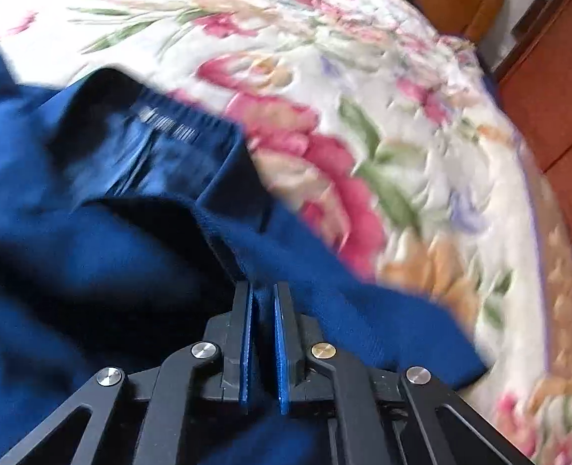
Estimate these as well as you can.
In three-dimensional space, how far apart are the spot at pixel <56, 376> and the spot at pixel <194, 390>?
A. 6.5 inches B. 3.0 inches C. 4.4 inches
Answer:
C. 4.4 inches
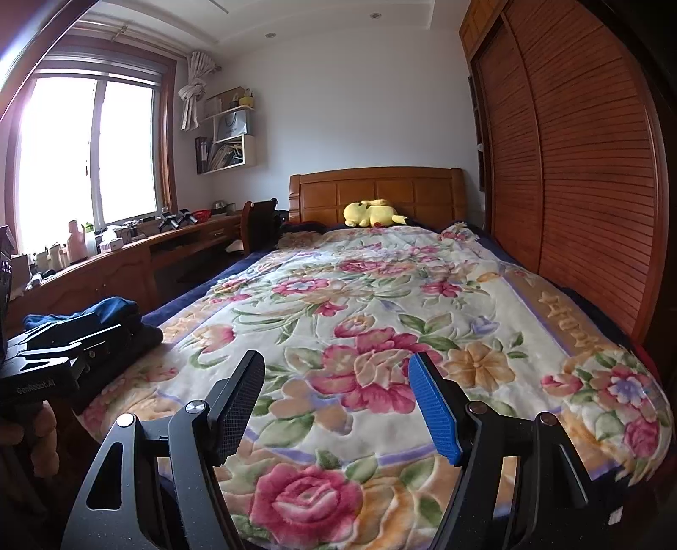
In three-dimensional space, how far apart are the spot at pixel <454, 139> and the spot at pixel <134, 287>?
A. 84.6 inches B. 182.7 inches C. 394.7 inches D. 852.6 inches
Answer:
A. 84.6 inches
